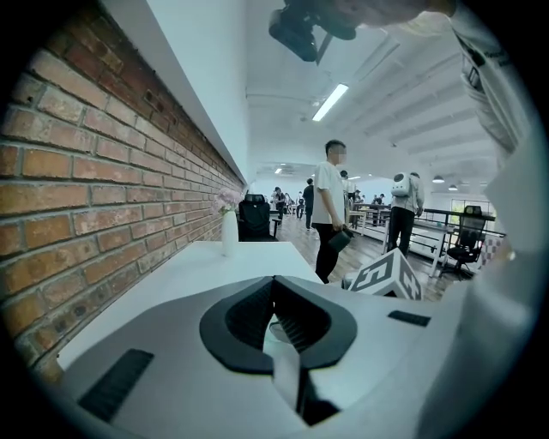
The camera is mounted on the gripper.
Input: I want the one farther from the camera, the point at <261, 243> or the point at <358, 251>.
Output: point at <358, 251>
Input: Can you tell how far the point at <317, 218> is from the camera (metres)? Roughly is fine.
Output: 1.12
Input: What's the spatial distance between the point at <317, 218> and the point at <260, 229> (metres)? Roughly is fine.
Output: 1.03
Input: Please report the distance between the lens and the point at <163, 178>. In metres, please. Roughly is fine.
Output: 0.42
